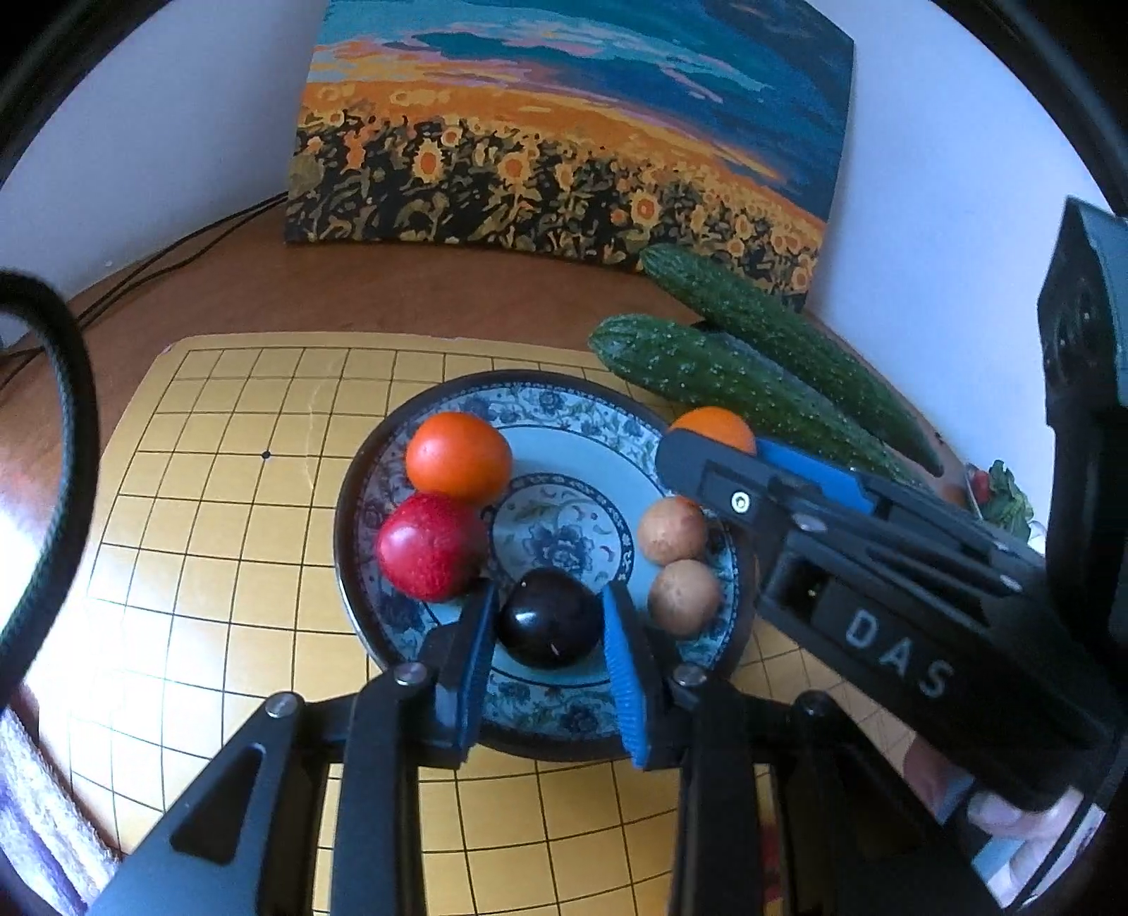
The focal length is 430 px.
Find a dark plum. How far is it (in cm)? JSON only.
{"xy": [550, 619], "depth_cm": 10.9}
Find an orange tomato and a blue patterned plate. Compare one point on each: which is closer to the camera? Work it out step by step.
Orange tomato: pixel (459, 459), depth ~ 12.6 cm
Blue patterned plate: pixel (536, 430), depth ~ 17.9 cm
Comparison: 12.6 < 17.9
Closer: orange tomato
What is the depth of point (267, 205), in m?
0.25
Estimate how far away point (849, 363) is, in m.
0.22
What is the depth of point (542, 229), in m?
0.29
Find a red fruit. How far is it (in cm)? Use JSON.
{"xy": [431, 547], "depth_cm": 10.6}
